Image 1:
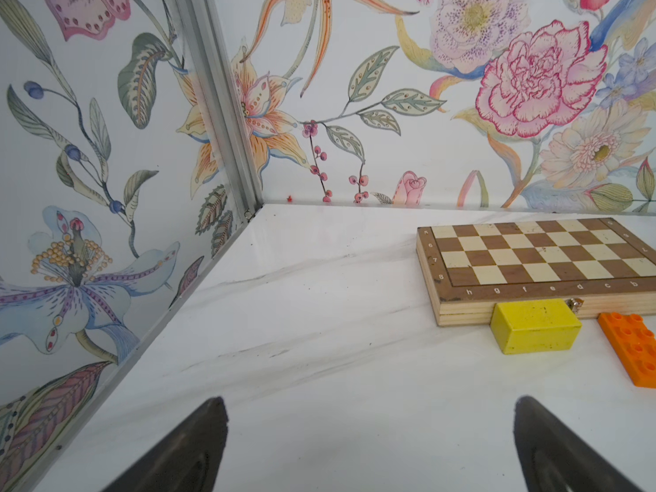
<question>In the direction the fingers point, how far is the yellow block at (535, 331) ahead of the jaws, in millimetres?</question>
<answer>about 124 millimeters</answer>
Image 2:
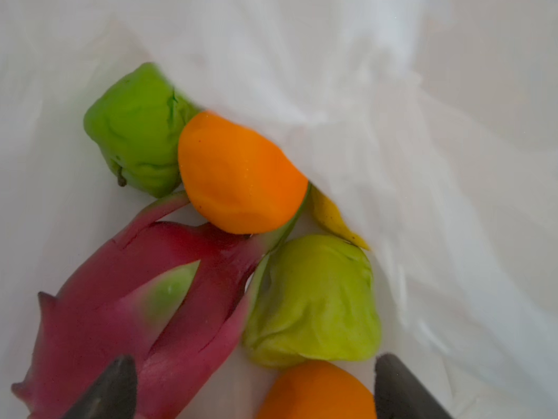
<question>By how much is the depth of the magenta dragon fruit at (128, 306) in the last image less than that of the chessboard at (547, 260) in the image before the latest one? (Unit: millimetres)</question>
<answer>158 millimeters</answer>
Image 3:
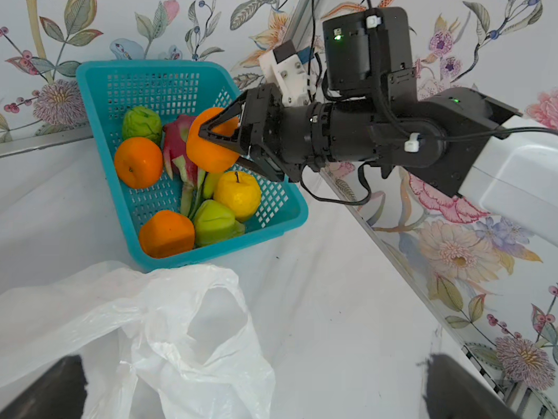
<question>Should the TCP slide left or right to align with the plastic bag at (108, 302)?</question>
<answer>left</answer>
